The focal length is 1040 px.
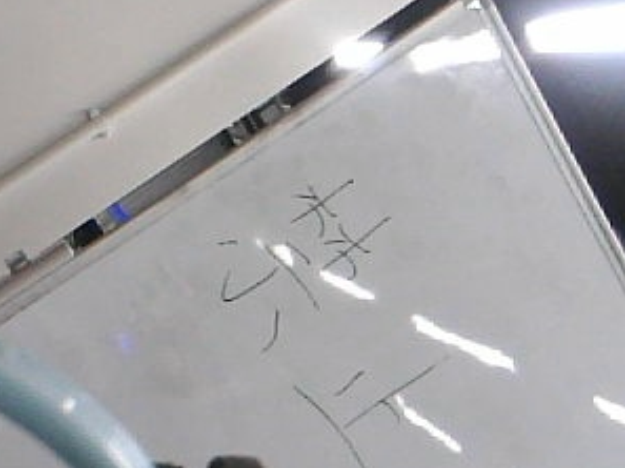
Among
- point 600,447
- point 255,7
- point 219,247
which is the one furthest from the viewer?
point 255,7

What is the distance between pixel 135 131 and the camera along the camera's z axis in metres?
1.408

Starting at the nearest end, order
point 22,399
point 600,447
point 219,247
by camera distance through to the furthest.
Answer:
1. point 22,399
2. point 219,247
3. point 600,447

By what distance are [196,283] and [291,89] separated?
17.02 inches

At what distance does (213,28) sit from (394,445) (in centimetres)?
61.4

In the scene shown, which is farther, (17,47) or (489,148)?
(17,47)

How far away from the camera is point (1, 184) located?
4.482ft

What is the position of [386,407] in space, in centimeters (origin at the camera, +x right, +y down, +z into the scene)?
(8.5, 20.3, 122.1)

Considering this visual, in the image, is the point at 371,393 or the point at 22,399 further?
the point at 371,393

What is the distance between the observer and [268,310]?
1171mm

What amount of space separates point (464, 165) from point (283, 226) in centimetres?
22.3

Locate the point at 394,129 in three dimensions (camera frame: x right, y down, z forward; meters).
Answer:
(0.092, -0.116, 1.193)

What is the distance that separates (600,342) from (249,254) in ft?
1.461

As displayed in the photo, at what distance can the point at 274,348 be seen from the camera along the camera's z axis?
117.7 centimetres

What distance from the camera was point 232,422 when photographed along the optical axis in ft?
3.845

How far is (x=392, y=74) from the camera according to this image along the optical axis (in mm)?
1187

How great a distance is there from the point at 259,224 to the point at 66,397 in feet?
3.520

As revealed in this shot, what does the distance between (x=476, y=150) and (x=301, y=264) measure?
0.789ft

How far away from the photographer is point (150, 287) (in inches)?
44.51

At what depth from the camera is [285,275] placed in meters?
1.173

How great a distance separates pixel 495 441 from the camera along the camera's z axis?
49.71 inches

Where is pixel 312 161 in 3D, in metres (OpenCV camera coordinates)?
(0.000, -0.080, 1.169)

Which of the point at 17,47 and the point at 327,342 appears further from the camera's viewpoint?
the point at 17,47
